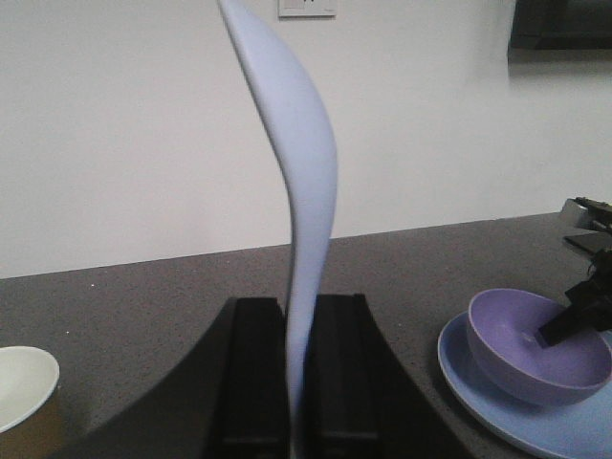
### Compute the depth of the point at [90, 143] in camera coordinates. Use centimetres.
Close to 66.2 centimetres.

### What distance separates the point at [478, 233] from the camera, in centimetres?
83.6 centimetres from the camera.

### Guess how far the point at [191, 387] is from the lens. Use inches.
The point at [191, 387] sits about 3.1 inches away.

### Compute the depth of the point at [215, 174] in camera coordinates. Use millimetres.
Estimated at 724 millimetres.

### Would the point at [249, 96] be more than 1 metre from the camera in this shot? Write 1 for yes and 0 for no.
0

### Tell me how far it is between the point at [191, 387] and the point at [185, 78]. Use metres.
About 0.635 metres, straight-line.

